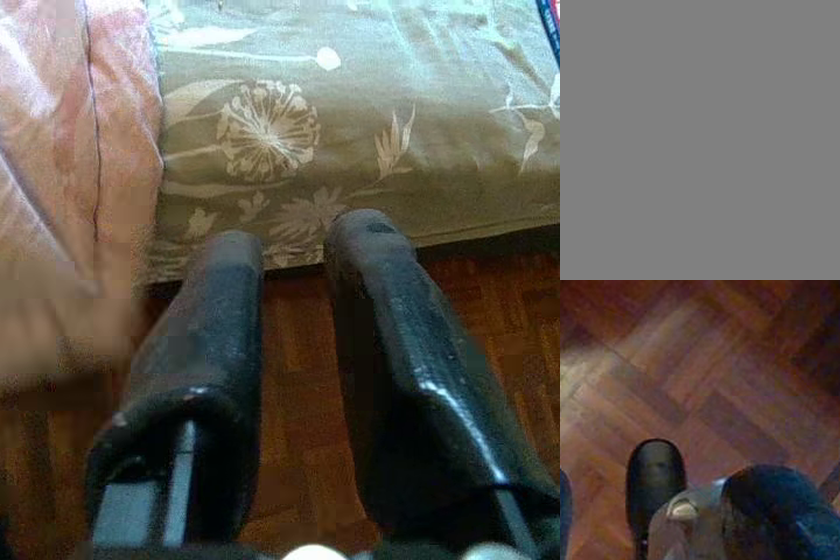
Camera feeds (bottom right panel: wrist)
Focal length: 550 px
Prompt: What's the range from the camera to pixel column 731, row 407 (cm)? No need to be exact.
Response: 66 centimetres, roughly.

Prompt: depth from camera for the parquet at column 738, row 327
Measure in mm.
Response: 667 millimetres, roughly.

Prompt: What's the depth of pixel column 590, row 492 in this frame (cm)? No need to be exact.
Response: That's 62 centimetres.

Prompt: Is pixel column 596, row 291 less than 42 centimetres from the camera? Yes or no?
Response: No.

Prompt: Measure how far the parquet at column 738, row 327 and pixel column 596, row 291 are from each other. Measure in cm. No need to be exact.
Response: approx 17 centimetres

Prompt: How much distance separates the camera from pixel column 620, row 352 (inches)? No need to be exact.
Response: Around 25 inches.

